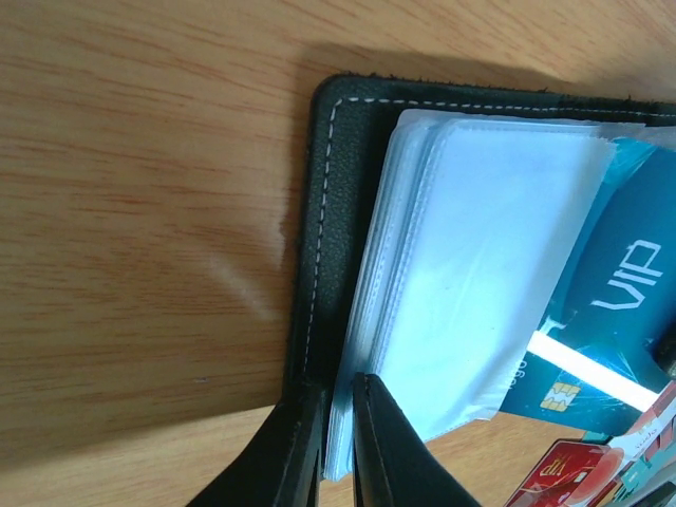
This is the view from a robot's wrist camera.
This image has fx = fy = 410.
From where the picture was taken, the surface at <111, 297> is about 67 mm away.
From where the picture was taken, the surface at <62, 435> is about 74 mm away.
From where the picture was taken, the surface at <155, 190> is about 62 mm away.
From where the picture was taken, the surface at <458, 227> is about 83 mm away.
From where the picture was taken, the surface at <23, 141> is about 52 mm away.
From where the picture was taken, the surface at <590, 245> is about 106 mm away.
